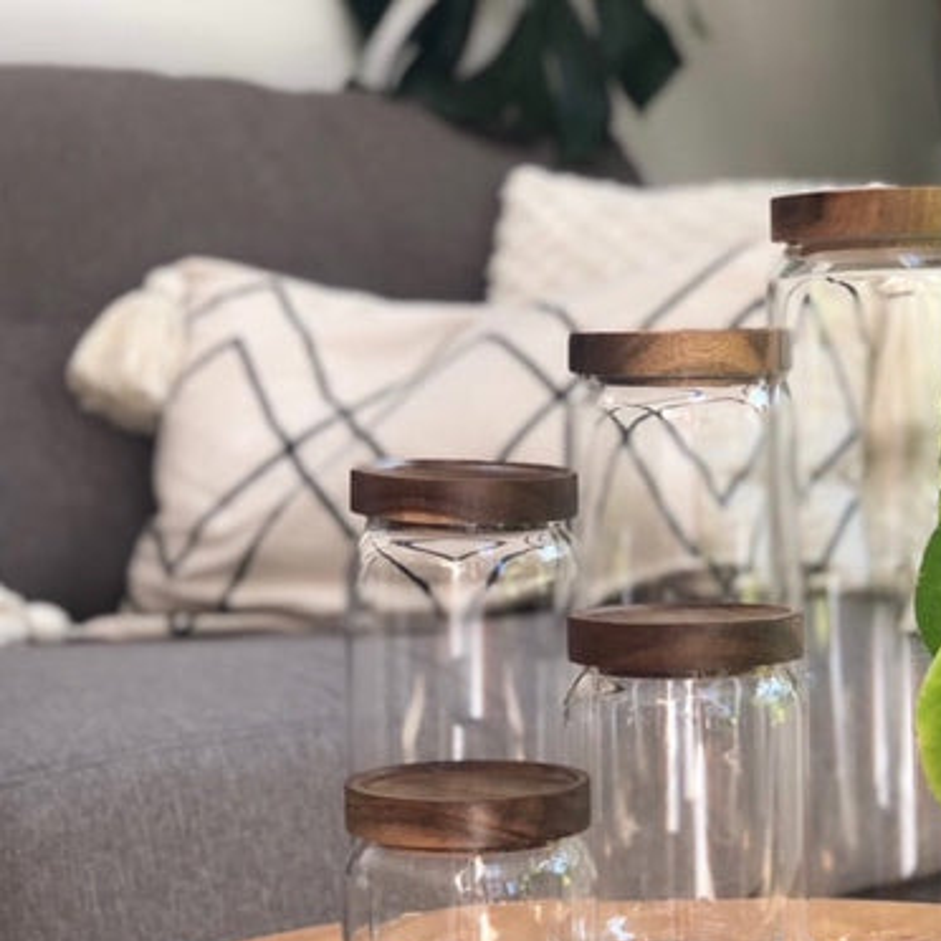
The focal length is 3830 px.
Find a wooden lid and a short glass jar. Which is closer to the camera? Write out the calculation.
Wooden lid: at (469, 805), depth ≈ 137.0 cm
Short glass jar: at (689, 818), depth ≈ 154.1 cm
Comparison: 137.0 < 154.1
Answer: wooden lid
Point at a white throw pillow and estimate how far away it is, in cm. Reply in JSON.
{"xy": [350, 411], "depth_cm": 270.3}
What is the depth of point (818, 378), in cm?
159.8
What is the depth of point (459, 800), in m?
1.372
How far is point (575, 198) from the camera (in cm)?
299.6
